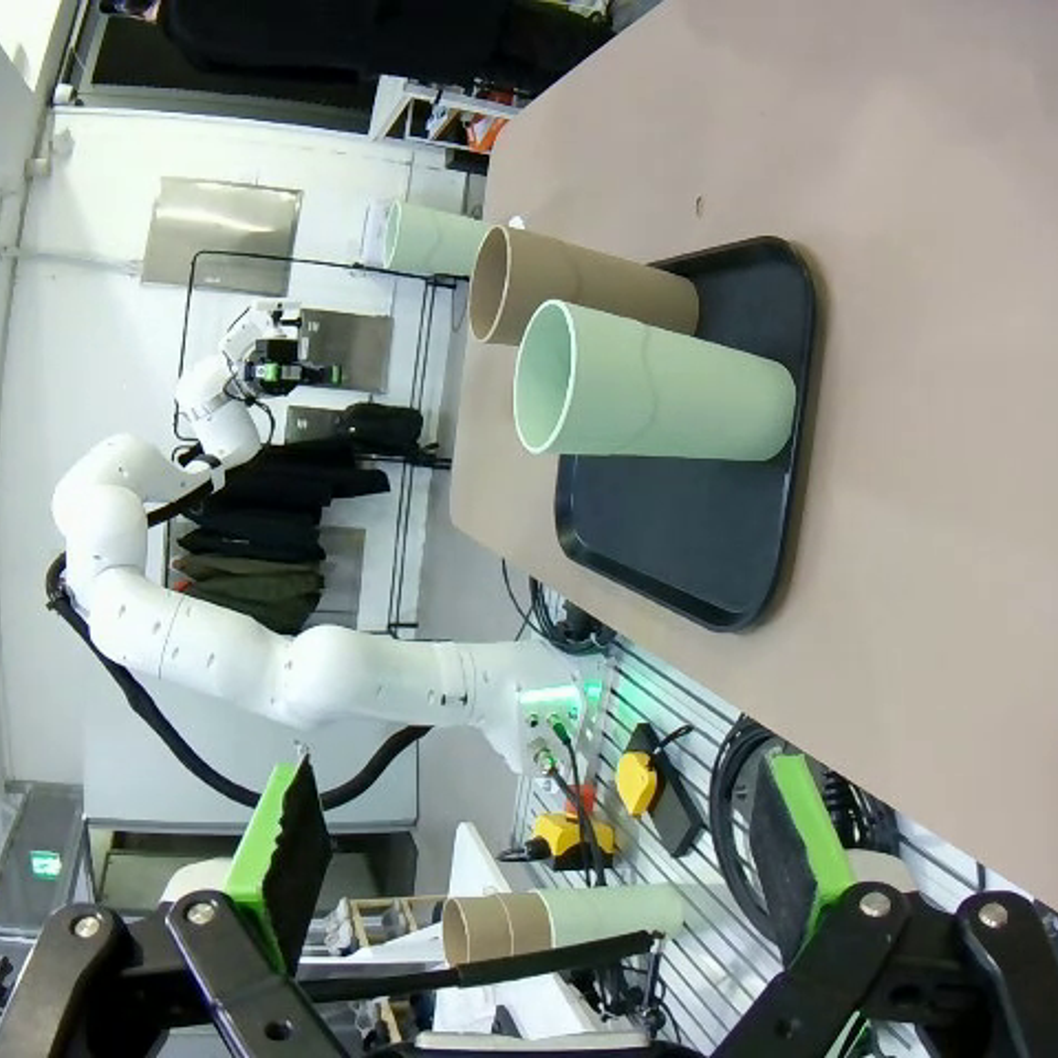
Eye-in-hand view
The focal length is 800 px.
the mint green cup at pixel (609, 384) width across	7.1cm
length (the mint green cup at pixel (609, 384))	17.2cm
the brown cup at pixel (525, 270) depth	50.9cm
